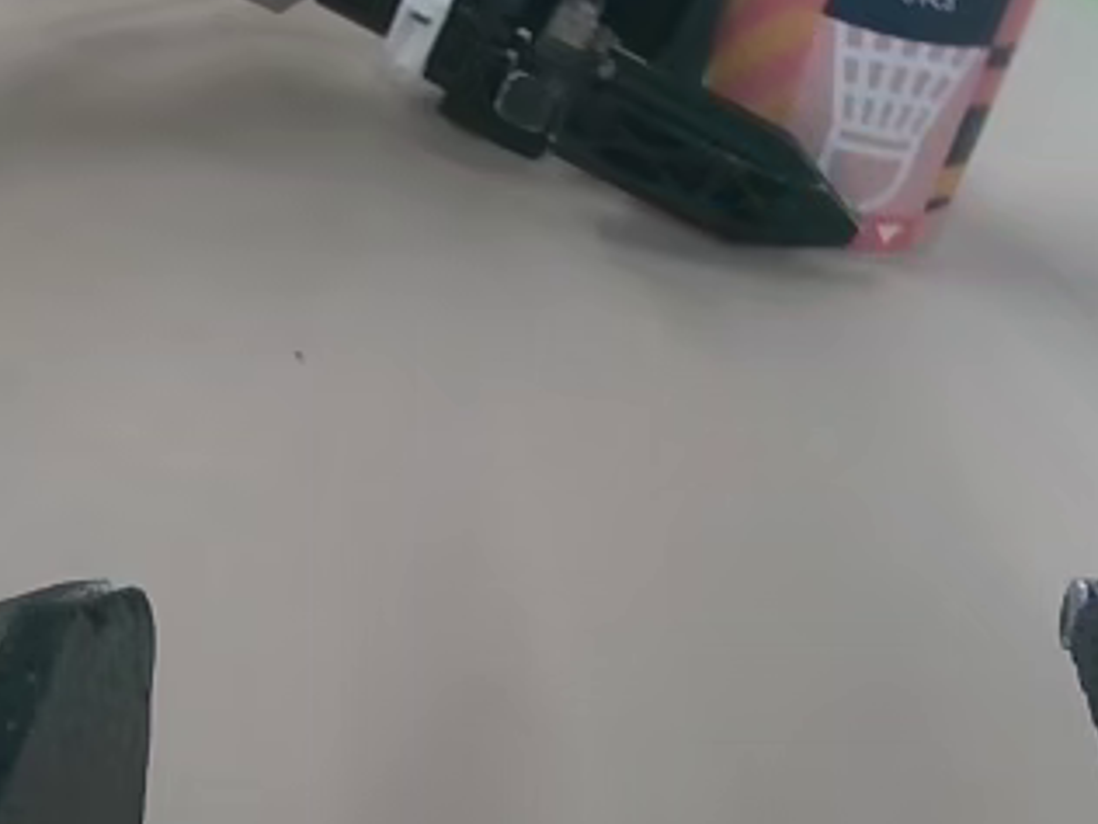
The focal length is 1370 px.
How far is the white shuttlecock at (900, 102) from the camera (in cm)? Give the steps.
True size ~ 3.6 cm
Opposite edges: (883, 199), (911, 41)
Apparent size = sqrt((911 - 883)**2 + (199 - 41)**2) = 160 px
Depth = focal length * true size / apparent size = 1370 * 3.6 / 160 = 30.8 cm
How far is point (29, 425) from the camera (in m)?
0.231
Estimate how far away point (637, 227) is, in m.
0.313
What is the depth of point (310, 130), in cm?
32.6
